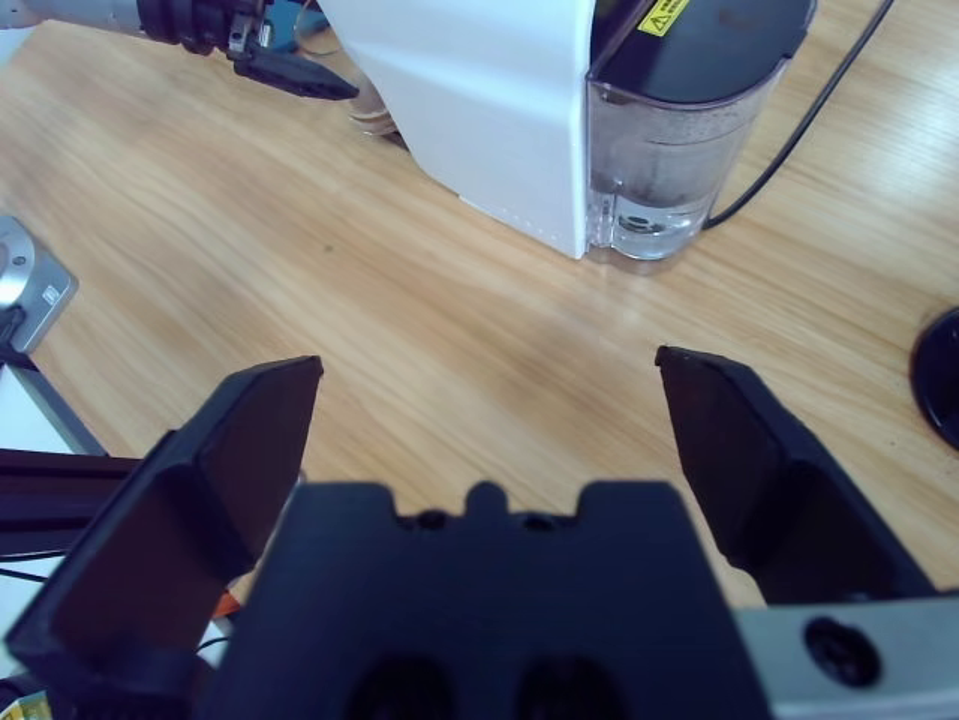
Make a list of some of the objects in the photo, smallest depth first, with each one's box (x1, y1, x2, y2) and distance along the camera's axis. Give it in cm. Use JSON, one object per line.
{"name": "black round object", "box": [805, 618, 881, 687], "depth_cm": 4.7}
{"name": "black round object", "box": [592, 0, 815, 105], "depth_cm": 18.8}
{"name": "white coffee machine", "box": [321, 0, 814, 260], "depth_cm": 22.2}
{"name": "gray metal device", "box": [0, 216, 78, 354], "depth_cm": 47.2}

